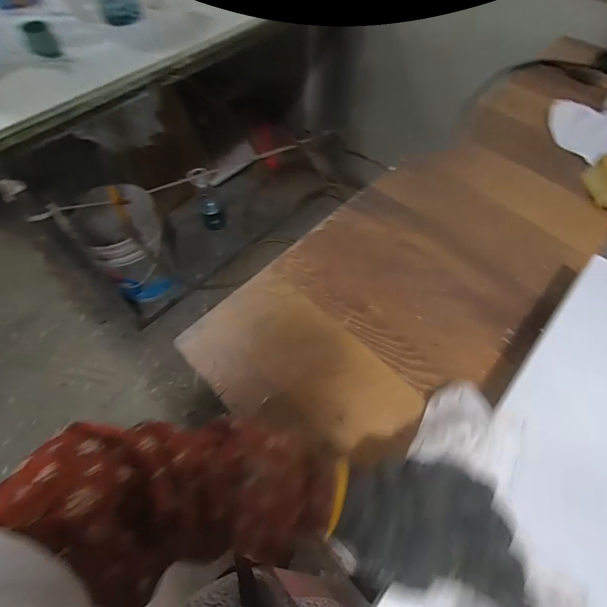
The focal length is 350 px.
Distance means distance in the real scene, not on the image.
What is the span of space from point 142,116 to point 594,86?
4.016 ft

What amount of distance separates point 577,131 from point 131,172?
48.81 inches

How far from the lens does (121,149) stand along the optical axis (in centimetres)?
113.8

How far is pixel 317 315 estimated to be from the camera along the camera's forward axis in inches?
18.11

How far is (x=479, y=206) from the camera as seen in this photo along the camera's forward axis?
1.788 ft

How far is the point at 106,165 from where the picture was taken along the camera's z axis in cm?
111.3

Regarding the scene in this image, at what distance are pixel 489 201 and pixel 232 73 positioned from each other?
156.3 centimetres

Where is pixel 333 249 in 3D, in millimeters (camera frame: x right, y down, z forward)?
(42, -77, 493)

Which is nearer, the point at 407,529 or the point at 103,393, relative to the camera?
the point at 407,529

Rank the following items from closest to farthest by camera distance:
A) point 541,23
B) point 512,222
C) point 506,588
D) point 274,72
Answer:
point 506,588 → point 512,222 → point 541,23 → point 274,72

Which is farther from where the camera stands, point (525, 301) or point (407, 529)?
point (525, 301)

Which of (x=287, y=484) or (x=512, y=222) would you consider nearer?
(x=287, y=484)

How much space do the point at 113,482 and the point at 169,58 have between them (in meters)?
0.861

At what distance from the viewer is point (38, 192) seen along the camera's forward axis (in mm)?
901

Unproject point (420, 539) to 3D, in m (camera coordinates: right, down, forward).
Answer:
(0.084, 0.169, 0.248)

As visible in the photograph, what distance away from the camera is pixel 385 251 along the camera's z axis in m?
0.507

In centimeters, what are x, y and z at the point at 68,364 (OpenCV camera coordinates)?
(-78.6, 20.4, 115.8)

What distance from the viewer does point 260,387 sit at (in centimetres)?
42.0

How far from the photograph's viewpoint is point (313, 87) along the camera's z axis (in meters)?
1.487

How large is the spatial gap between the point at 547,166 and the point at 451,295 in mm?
363

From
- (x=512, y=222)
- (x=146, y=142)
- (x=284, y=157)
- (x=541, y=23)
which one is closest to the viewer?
(x=512, y=222)

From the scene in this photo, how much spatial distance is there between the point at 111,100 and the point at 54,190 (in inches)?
15.48

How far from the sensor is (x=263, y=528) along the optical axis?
0.242 meters
